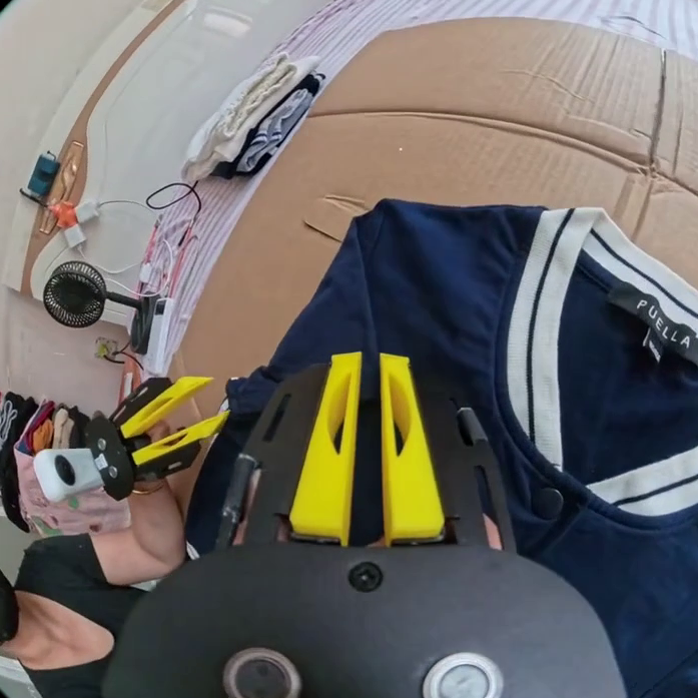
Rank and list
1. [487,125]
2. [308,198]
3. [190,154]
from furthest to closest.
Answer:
[190,154] → [308,198] → [487,125]

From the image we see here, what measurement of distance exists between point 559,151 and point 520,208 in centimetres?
14.4

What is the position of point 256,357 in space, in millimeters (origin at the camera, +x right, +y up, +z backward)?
(-206, -17, -611)

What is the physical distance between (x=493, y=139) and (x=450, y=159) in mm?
83

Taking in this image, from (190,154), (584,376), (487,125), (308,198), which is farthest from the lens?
(190,154)

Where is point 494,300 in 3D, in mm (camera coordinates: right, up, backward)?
(177, 61, -315)

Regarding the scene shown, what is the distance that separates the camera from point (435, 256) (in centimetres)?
37.6

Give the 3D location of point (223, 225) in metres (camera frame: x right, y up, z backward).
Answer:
(-0.464, 0.453, -0.934)

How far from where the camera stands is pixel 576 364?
0.240m

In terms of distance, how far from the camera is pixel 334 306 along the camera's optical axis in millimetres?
462

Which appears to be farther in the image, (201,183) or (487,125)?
(201,183)

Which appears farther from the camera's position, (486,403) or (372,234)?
(372,234)

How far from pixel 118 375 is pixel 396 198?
2491 millimetres

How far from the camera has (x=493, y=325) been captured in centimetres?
31.0

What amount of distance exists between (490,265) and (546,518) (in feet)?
1.002

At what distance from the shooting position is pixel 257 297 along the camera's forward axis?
65.4 centimetres

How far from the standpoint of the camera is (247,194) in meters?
0.879

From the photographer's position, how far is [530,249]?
0.958 ft

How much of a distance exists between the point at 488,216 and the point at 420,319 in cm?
17.4

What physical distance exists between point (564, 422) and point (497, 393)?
8.3cm

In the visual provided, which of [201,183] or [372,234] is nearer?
[372,234]

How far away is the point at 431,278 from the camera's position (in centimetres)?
37.4

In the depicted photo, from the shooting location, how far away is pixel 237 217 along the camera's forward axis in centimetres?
87.4
